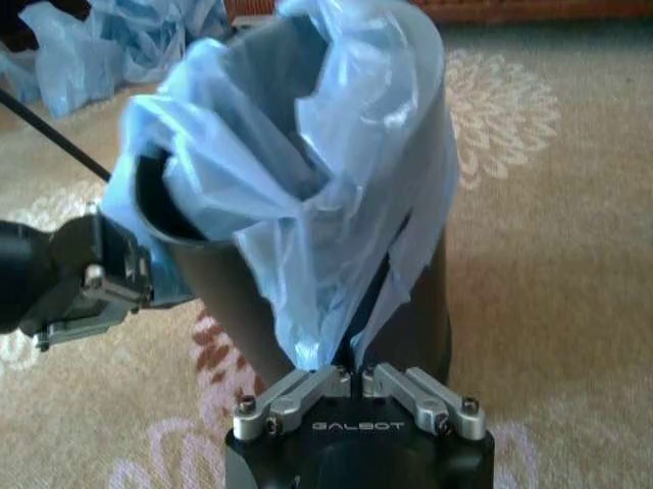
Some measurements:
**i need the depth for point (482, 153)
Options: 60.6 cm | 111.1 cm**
60.6 cm

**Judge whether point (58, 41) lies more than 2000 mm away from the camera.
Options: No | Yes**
No

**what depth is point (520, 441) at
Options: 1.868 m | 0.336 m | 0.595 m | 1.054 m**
0.336 m

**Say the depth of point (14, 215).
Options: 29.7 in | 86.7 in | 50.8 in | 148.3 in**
29.7 in

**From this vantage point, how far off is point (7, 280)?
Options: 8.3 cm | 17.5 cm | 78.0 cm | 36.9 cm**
17.5 cm

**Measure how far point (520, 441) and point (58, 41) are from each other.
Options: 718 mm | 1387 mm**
1387 mm

